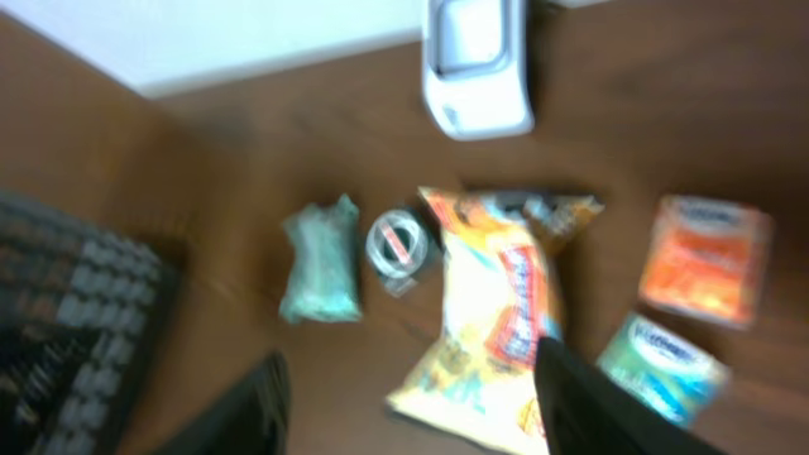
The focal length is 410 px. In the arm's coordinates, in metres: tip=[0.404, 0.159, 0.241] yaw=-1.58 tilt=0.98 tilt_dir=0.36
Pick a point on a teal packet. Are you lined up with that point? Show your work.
Teal packet: pixel (659, 367)
Spot straight below the gripper: (568, 412)
Offset right in the picture ≈ 0.062 m
Offset up in the picture ≈ 0.023 m
Picture right, in the arm's axes = (cos(yaw), sin(yaw)) = (cos(-1.58), sin(-1.58)) = (-0.009, -1.000)
Picture up, in the arm's axes = (-sin(yaw), cos(yaw)) = (1.000, -0.009)
Move = offset right × picture right + offset up × picture up = 0.062 × (-0.009, -1.000) + 0.023 × (1.000, -0.009) = (0.022, -0.062) m
Goal = tip + move = (0.404, 0.159) + (0.022, -0.062) = (0.426, 0.097) m
Length of the move = √(0.022² + (-0.062)²) = 0.066 m
Lined up (within 0.02 m)? 0.066 ≥ 0.02, so no
